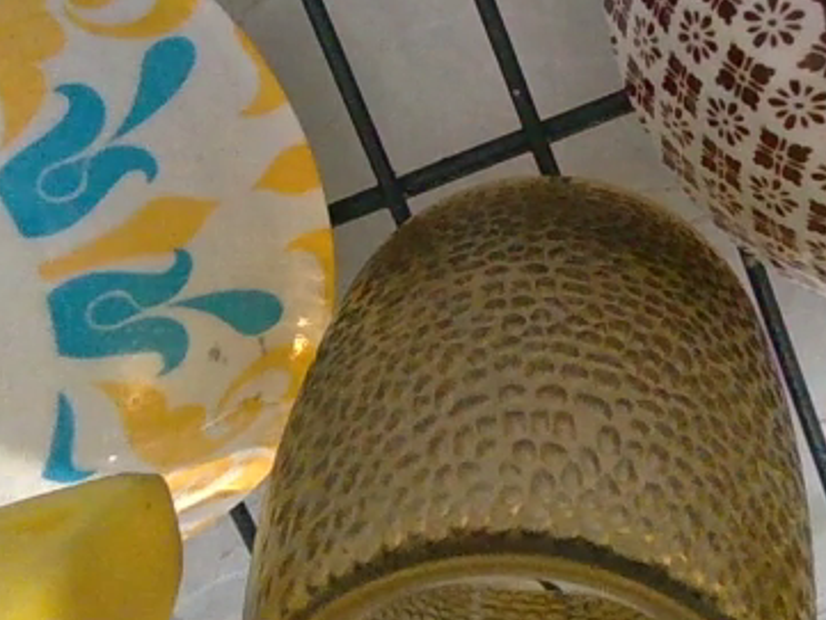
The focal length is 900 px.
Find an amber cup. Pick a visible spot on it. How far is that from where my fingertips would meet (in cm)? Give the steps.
Where the fingertips would meet: pixel (530, 521), depth ≈ 9.3 cm
Amber cup: pixel (538, 520), depth ≈ 7.5 cm
Forward = object depth - fingertip depth = 7.5 - 9.3 = -1.8 cm
Right of the fingertips ≈ 0.1 cm
Down from the fingertips ≈ -0.7 cm
Distance = √(forward² + right² + down²) = √((-1.8)² + 0.1² + (-0.7)²) = 1.9 cm
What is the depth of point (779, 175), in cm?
10.7
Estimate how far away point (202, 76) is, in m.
0.13
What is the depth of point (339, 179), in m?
0.17
